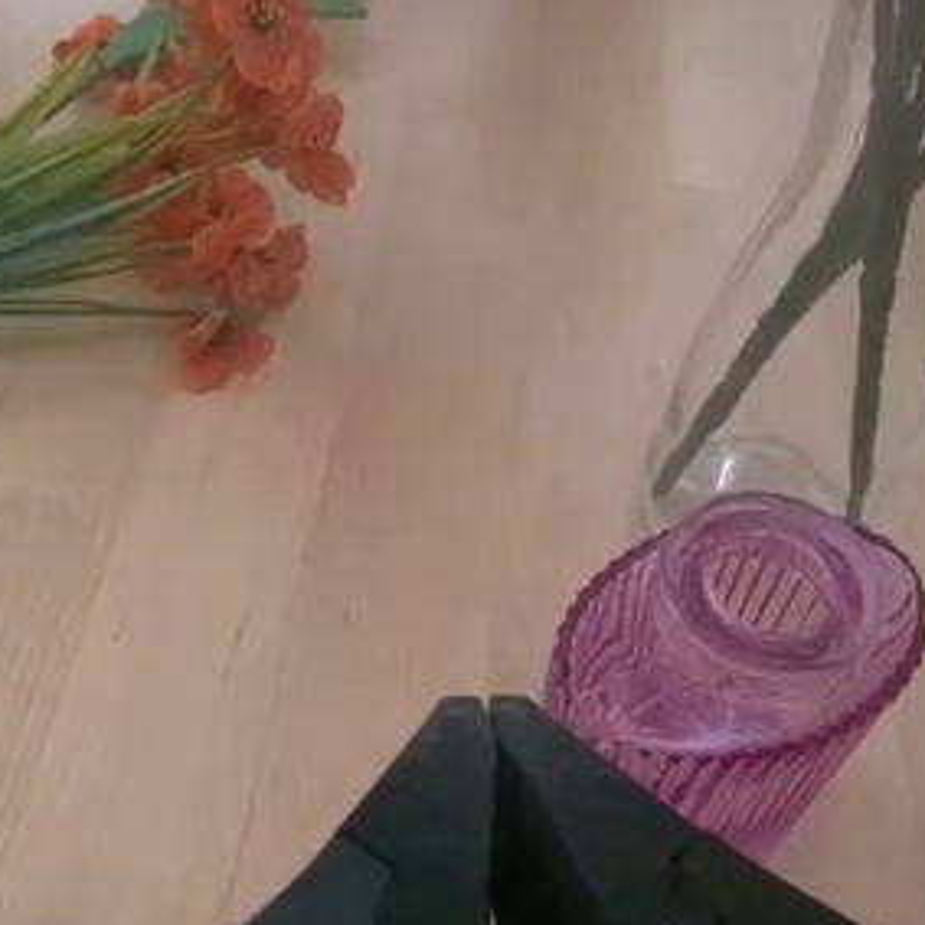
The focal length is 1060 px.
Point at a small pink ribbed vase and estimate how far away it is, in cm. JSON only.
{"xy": [733, 661], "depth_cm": 15.9}
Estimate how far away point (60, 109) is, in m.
0.36
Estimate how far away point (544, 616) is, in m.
0.25
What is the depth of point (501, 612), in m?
0.25
